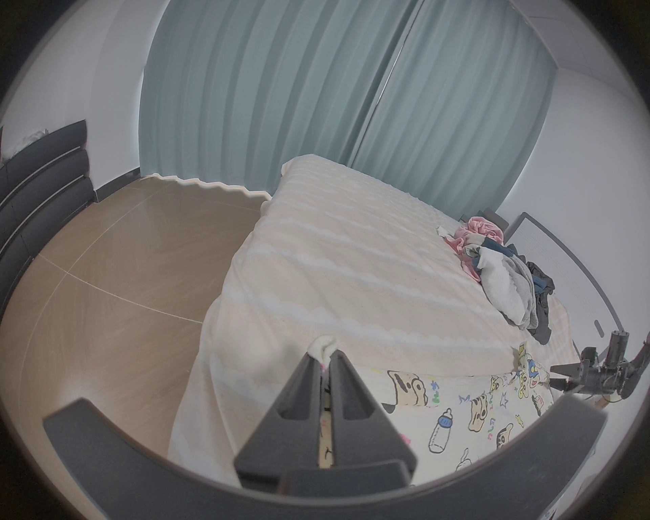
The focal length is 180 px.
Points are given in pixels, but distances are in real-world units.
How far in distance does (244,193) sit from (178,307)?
101.8 cm

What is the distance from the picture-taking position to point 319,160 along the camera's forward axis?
30.35 inches

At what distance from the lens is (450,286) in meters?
0.294

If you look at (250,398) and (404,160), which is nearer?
(250,398)

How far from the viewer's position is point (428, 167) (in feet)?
3.737

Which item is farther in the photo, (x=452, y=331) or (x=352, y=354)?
(x=452, y=331)

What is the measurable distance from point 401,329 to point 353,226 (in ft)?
0.690

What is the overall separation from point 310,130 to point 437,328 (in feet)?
4.104

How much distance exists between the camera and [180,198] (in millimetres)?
921

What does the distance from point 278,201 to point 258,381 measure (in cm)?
31.6

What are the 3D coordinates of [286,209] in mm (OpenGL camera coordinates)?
(-69, 91, -309)

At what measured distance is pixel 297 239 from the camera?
0.246 m

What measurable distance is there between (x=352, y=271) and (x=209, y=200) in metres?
1.189

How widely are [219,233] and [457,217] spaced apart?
2000 mm

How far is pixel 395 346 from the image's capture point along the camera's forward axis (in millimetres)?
161

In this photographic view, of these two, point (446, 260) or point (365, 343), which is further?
point (446, 260)

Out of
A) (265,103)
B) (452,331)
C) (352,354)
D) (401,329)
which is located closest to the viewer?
(352,354)

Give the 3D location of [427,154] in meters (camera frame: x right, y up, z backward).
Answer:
(0.762, 0.788, -1.072)

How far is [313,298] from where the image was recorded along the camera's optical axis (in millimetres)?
176

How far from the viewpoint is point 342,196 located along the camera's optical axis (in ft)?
1.500

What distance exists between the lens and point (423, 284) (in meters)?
0.266

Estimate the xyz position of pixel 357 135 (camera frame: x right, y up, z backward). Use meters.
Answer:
(0.216, 0.820, -1.004)

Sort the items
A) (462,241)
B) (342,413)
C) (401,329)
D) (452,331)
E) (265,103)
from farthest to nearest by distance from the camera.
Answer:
(265,103) → (462,241) → (452,331) → (401,329) → (342,413)
